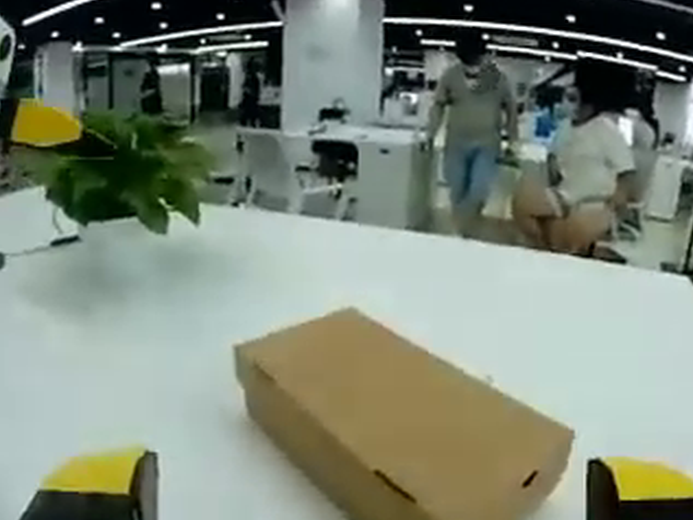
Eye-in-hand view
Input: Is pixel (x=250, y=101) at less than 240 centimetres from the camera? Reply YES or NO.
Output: NO
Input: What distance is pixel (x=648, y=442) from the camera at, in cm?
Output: I'd say 42.5 centimetres.
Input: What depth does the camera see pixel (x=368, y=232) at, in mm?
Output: Somewhere near 1145 millimetres.
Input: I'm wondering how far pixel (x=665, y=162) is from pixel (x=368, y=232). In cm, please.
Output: Close to 498.7 centimetres.
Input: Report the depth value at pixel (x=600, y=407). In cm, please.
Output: About 49.6 centimetres from the camera.
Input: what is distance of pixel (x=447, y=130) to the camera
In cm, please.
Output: Approximately 292.3 centimetres.
